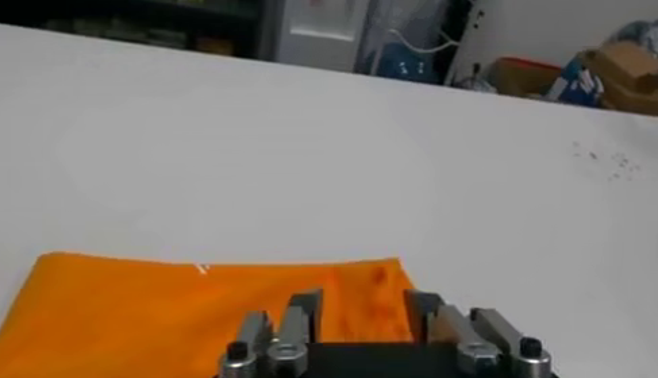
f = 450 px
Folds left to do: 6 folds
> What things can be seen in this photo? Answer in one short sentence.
There is an orange piece of fabric on a white table, a metal and black gripper, and some boxes and clutter in the background.
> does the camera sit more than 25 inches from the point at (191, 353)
No.
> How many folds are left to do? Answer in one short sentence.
There are 6 folds left to do.
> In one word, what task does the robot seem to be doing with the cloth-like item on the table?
Folding
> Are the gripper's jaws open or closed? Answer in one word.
Open
